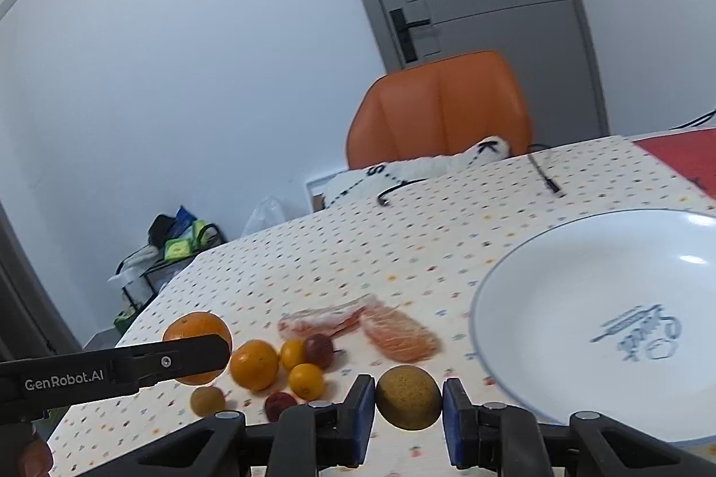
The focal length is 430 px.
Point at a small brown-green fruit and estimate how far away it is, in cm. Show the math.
Pixel: (408, 395)
Endpoints: (409, 365), (409, 430)
Apparent span = 430 − 365 = 65 px
True span ≈ 2.1 cm
Distance = focal length × true span ÷ apparent span = 430 × 2.1 ÷ 65 = 13.9 cm
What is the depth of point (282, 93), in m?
1.647
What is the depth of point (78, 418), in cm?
33.7
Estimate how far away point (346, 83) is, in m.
1.637
